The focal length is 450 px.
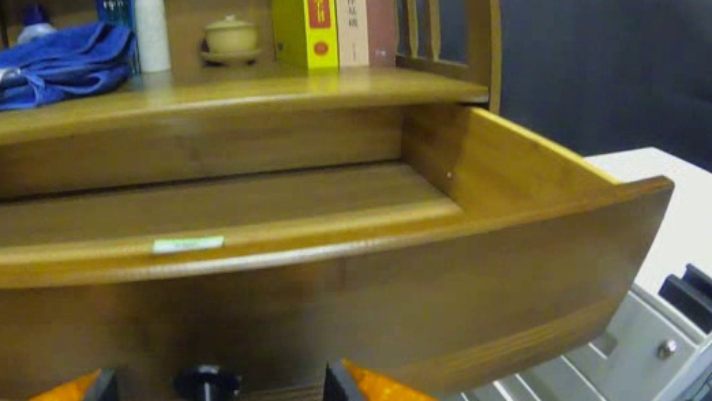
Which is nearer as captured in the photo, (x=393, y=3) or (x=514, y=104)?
(x=393, y=3)

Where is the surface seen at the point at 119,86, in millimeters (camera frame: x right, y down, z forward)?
(-243, -142, 410)

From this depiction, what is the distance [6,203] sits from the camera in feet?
1.240

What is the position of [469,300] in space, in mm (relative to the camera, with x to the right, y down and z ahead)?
(50, 46, 179)

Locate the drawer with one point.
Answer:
(206,292)

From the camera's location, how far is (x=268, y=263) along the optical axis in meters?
0.137

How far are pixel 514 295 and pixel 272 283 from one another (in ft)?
0.371

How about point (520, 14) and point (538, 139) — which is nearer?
point (538, 139)

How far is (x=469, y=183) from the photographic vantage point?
0.402 metres

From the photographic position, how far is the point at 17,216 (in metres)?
0.357

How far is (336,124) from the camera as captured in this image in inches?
18.90

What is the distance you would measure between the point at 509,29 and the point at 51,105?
0.875 m

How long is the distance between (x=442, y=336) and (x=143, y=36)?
1.840ft

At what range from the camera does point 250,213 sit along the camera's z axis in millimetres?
397

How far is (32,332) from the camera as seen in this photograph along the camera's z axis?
0.118m

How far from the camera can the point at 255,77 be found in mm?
436

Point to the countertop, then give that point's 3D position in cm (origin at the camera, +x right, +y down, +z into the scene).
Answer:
(191, 96), at (-12.8, -9.8, 33.3)

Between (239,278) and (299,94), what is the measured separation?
232 mm

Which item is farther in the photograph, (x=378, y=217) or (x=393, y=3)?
(x=393, y=3)

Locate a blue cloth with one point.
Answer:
(42,70)

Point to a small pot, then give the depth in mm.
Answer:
[229,37], 532 mm
